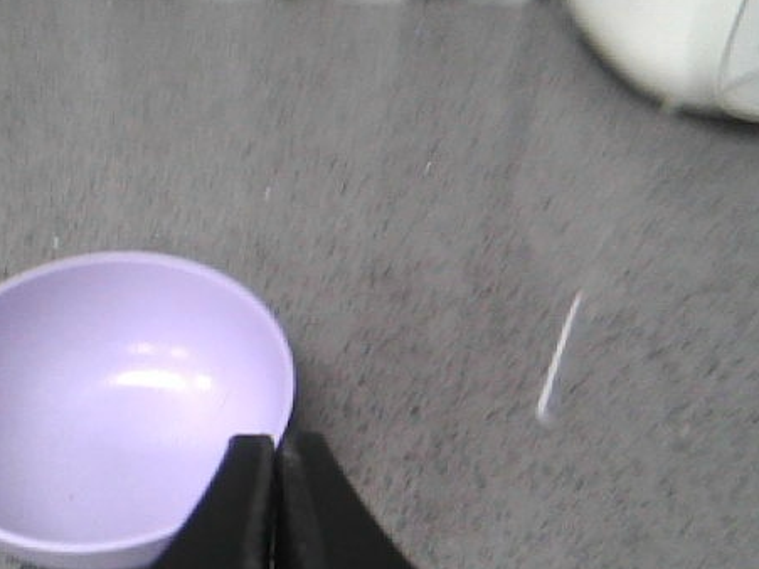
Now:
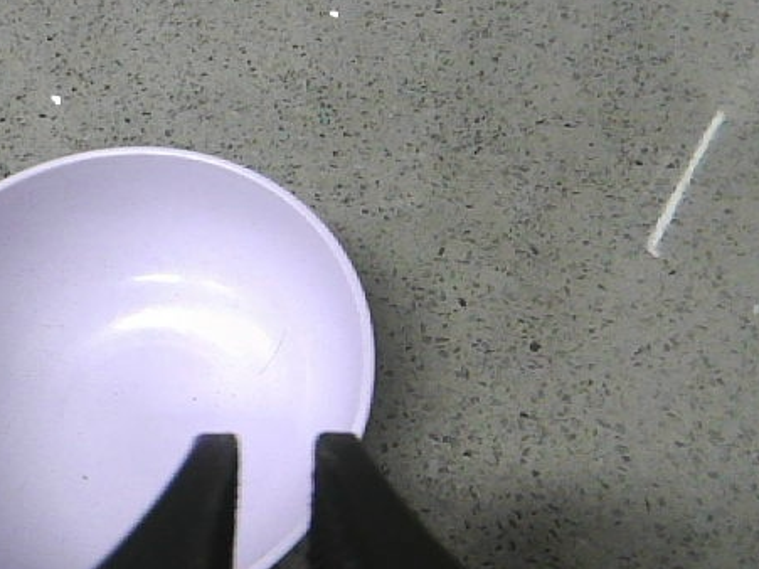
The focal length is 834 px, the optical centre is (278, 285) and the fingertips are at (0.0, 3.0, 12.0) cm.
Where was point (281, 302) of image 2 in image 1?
[229, 367]
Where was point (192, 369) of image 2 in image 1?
[158, 421]
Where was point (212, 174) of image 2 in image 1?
[182, 273]
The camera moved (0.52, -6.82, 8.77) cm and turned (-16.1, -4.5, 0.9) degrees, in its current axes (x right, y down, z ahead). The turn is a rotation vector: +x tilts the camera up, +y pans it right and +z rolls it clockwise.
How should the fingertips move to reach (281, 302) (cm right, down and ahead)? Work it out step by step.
Same point in image 1: (229, 367)
Lens distortion: small
Corrected for the turn = (229, 367) rotated by (16.1, 4.5, -0.9) degrees = (294, 131)
Disparity in y = 131 - 302 = -171 px
Pixels from centre = 131 - 285 = -154 px
Depth = (focal length × move down - pixels from centre × move ahead) / disparity = (834 × (-6.82) - (-154) × 8.77) / (-171) = (-5687.88 - (-1350.58)) / (-171) = -4337.3 / (-171) = 25.4 cm
Right of the camera = (x - centre x) × depth / focal length = (281 - 278) × 25.4 / 834 = 0.1 cm
Down from the camera = (y - centre y) × depth / focal length = (302 - 285) × 25.4 / 834 = 0.5 cm
Offset = (right, down, depth) - fingertips = (0.1, 0.5, 25.4) - (0.0, 3.0, 12.0) = (0.1, -2.5, 13.4) cm
Between the fingers? no
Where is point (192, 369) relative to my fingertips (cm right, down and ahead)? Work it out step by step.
Same point in image 1: (158, 421)
Lens distortion: small
Corrected for the turn = (158, 421) rotated by (16.1, 4.5, -0.9) degrees = (225, 186)
Disparity in y = 186 - 369 = -183 px
Pixels from centre = 186 - 285 = -99 px
Depth = (focal length × move down - pixels from centre × move ahead) / disparity = (834 × (-6.82) - (-99) × 8.77) / (-183) = (-5687.88 - (-868.23)) / (-183) = -4819.65 / (-183) = 26.3 cm
Right of the camera = (x - centre x) × depth / focal length = (192 - 278) × 26.3 / 834 = -2.7 cm
Down from the camera = (y - centre y) × depth / focal length = (369 - 285) × 26.3 / 834 = 2.6 cm
Offset = (right, down, depth) - fingertips = (-2.7, 2.6, 26.3) - (0.0, 3.0, 12.0) = (-2.7, -0.4, 14.3) cm
Between the fingers? no
